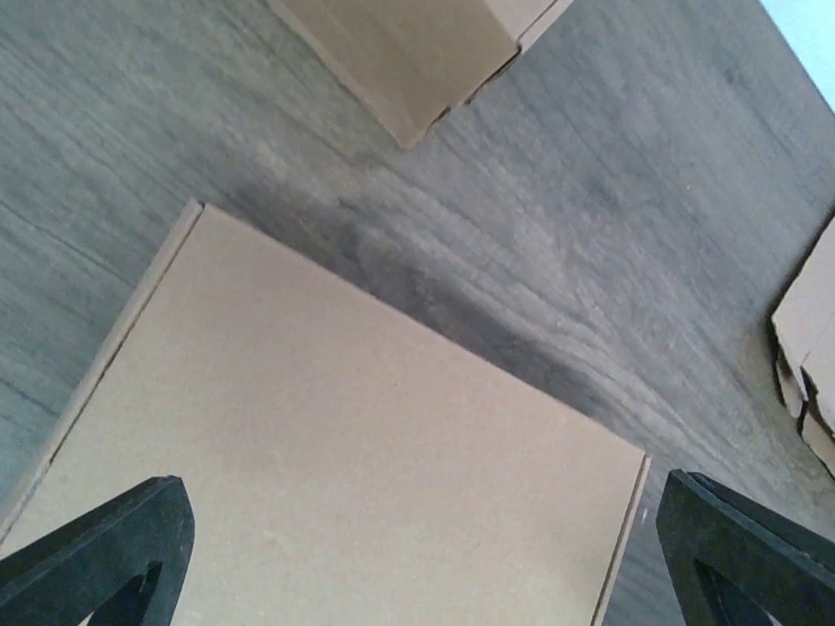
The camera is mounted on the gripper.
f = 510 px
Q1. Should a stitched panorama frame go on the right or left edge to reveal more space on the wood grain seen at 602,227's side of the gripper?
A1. Right

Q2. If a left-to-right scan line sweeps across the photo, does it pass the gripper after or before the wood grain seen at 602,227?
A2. Before

